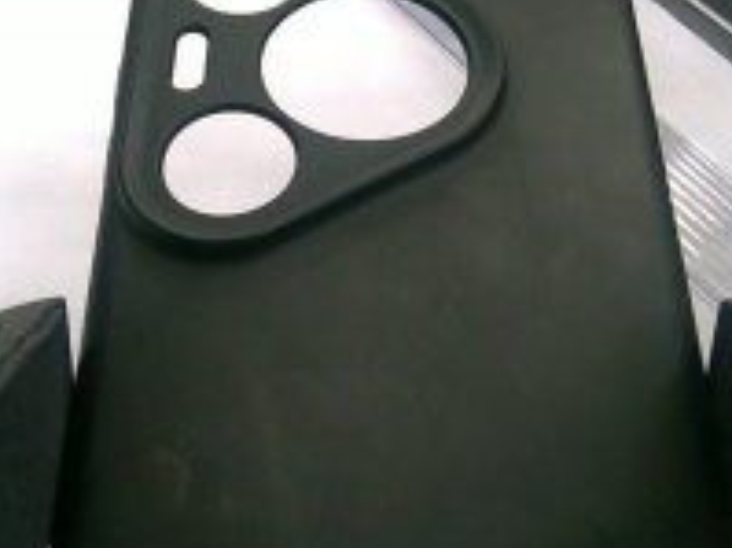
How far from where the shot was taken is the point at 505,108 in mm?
107

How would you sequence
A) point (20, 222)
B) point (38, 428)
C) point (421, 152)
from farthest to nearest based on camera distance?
point (20, 222) > point (421, 152) > point (38, 428)

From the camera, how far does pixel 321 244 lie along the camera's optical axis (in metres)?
0.096

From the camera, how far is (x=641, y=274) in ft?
0.321

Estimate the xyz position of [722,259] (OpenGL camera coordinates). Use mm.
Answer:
(134, 5, -312)

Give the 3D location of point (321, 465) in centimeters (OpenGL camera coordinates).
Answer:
(-0.5, -2.1, -8.4)

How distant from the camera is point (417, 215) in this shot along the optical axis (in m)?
0.099

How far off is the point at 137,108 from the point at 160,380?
36 millimetres

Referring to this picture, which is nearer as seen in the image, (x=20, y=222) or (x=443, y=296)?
(x=443, y=296)

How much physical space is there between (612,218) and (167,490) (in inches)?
2.44

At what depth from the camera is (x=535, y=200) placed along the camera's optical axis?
0.331 feet

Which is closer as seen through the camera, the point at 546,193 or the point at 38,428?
the point at 38,428

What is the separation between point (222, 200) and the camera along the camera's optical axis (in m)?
0.228

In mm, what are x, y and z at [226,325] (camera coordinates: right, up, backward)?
(-16, -6, -90)

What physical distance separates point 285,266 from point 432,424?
25 millimetres

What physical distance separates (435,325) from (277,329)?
0.018 meters

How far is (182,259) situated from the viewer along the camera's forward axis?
0.306 feet

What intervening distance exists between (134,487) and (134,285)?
0.078 ft

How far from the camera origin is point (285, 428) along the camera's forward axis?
0.086m

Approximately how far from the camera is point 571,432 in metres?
0.088

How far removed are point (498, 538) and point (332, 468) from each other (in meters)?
0.019

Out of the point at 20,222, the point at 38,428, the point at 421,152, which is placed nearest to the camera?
the point at 38,428

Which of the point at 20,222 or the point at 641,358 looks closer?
the point at 641,358
